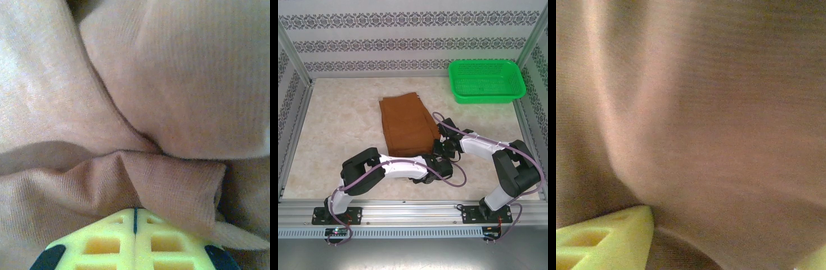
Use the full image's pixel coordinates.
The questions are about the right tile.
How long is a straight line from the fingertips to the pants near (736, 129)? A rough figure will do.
Estimated at 0.05 metres.
